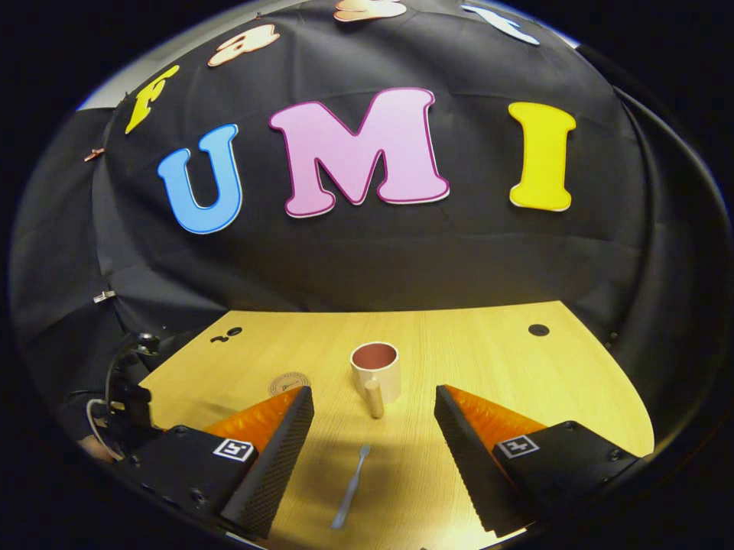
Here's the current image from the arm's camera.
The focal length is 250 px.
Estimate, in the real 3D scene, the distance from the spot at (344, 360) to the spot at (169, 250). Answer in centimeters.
Estimated: 68 centimeters.
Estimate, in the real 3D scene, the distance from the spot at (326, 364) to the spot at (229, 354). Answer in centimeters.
Estimated: 28 centimeters.
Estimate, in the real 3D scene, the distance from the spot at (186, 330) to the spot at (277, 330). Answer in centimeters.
Estimated: 47 centimeters.
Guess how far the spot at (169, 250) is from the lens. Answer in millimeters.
It's about 612 millimeters away.
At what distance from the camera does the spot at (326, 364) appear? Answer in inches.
Around 19 inches.
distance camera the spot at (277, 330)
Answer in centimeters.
Somewhere near 66 centimeters.
